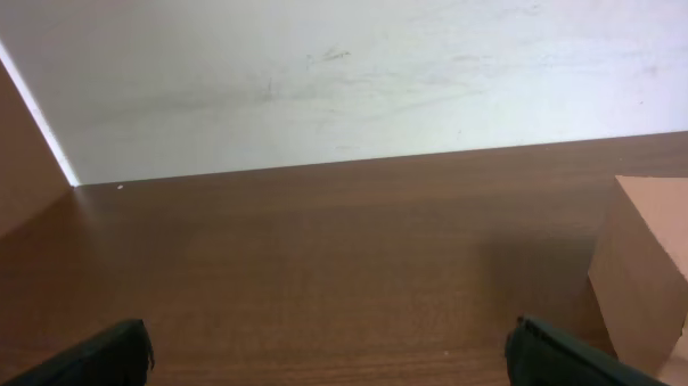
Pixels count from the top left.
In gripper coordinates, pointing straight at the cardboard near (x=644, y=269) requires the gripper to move down.
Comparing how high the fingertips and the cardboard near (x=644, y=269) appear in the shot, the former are lower.
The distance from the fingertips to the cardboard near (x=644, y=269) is 23.9 cm.
